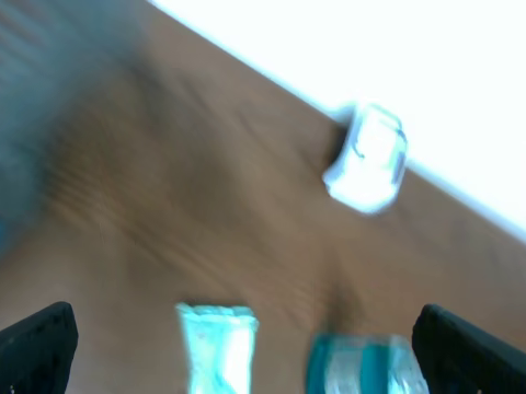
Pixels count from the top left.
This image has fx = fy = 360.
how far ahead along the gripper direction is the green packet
Something like 0.226 m.
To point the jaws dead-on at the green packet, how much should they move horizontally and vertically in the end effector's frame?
Move 0.025 m left and 0.238 m down.
